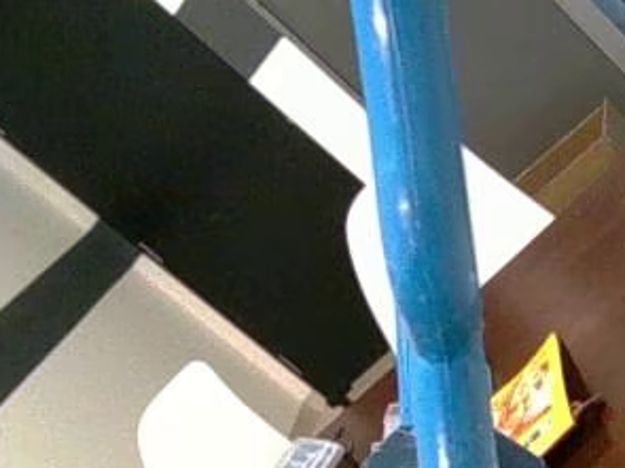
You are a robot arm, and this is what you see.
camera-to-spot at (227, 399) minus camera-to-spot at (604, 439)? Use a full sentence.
In this image, the spot at (227, 399) is behind the spot at (604, 439) by roughly 82.5 cm.
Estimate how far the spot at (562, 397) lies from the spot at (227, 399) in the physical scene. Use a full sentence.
The spot at (562, 397) lies at a distance from the spot at (227, 399) of about 84.9 cm.
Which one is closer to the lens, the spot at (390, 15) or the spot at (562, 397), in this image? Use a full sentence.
Of the two, the spot at (390, 15) and the spot at (562, 397), the one nearest the camera is the spot at (390, 15).
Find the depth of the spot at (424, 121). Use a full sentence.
The distance from the camera to the spot at (424, 121) comes out to 6.1 cm.
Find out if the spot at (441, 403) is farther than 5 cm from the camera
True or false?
true
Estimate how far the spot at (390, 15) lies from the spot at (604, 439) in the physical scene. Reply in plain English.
Straight-line distance, the spot at (604, 439) to the spot at (390, 15): 35.0 cm.
